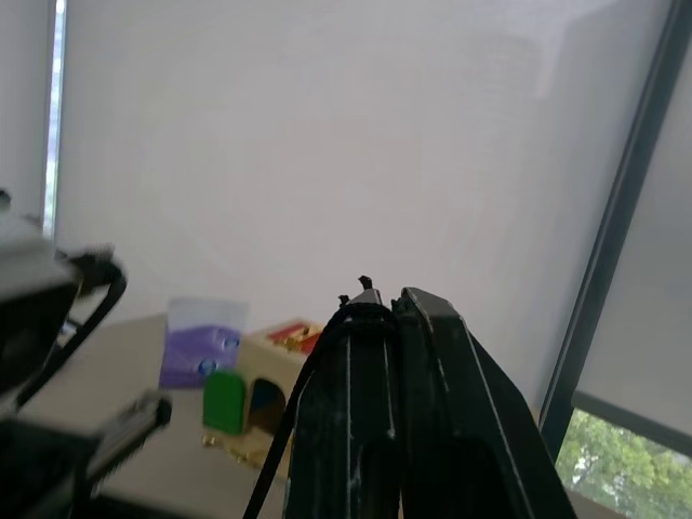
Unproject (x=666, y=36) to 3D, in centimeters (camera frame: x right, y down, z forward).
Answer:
(42.1, -29.0, 53.7)

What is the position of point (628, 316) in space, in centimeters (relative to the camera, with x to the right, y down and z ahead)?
(40.5, 7.8, 58.6)

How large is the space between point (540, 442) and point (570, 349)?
639 mm

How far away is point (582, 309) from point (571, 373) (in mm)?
97

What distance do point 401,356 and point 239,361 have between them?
1.256ft

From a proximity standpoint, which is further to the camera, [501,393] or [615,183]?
[615,183]

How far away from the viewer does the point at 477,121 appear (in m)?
0.66

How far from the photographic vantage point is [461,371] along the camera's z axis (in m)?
0.06

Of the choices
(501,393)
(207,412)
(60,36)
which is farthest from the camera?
(60,36)

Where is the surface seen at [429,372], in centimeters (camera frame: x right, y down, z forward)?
(1.4, 1.7, 6.6)

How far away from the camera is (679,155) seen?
544mm

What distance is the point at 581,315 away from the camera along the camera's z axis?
602 mm

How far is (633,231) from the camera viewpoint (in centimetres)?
57.6

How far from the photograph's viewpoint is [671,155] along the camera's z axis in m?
0.55

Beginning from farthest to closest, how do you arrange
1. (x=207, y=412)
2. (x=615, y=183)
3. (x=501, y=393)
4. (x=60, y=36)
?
(x=60, y=36) > (x=615, y=183) > (x=207, y=412) > (x=501, y=393)

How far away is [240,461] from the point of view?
0.44 meters

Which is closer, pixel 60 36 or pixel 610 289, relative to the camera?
pixel 610 289

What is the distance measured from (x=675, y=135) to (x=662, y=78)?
76mm

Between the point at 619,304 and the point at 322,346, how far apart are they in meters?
0.65

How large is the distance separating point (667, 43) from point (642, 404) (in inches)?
19.04

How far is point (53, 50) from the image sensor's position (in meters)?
0.96

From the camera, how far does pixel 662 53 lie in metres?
0.53

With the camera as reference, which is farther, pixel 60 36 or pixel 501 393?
pixel 60 36
